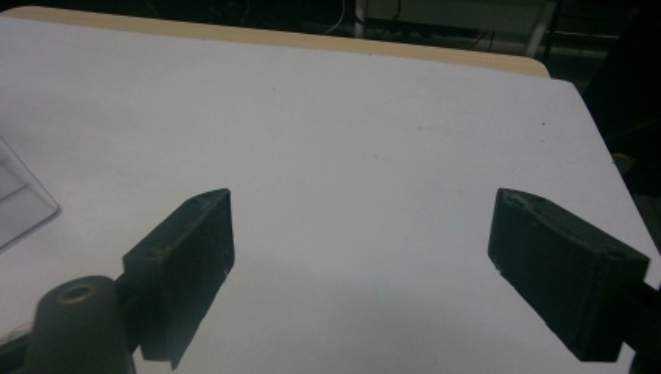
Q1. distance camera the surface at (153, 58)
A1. 14 inches

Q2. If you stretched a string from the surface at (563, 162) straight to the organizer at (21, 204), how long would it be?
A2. 14 inches

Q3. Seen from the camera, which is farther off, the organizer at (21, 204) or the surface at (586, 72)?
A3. the surface at (586, 72)

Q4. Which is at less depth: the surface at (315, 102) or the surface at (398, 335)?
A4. the surface at (398, 335)

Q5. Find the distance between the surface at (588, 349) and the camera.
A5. 3 inches

